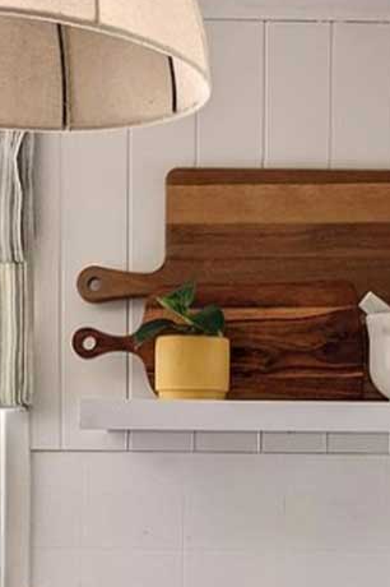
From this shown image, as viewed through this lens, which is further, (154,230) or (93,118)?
(154,230)

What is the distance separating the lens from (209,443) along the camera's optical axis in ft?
6.21

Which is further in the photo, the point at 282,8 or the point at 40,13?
the point at 282,8

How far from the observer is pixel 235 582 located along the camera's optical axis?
1875 millimetres

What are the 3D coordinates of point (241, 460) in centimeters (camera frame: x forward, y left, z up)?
(189, -8, -27)

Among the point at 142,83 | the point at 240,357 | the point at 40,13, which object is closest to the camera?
the point at 40,13

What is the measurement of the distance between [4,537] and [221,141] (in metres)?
0.74

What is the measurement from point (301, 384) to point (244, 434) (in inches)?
5.3

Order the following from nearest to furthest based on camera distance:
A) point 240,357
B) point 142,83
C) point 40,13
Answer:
point 40,13 → point 142,83 → point 240,357

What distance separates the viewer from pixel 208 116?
6.37 ft

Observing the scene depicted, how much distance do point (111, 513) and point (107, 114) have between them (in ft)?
2.81

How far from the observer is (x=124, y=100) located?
1.23 m

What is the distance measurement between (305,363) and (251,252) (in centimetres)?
20

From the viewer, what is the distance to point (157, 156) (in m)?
1.94

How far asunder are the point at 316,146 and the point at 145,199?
29 cm

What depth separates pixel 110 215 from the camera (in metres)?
1.93

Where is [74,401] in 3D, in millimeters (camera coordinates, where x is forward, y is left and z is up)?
(1903, 198, -177)

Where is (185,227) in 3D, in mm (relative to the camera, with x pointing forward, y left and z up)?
(1902, 16, 105)

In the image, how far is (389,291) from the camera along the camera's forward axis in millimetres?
1893

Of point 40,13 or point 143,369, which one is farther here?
point 143,369

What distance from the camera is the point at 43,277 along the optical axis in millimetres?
1922

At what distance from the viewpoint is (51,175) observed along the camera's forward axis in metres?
1.93

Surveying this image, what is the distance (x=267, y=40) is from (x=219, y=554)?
0.84 m
